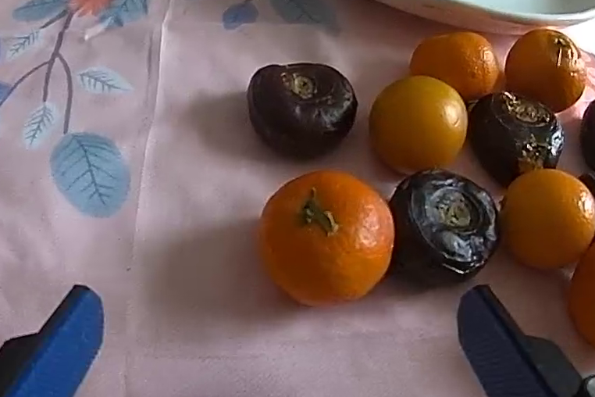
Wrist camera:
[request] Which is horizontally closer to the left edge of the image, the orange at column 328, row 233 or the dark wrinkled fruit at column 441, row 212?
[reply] The orange.
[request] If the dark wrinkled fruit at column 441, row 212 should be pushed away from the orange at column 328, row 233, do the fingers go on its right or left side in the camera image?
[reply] Left.
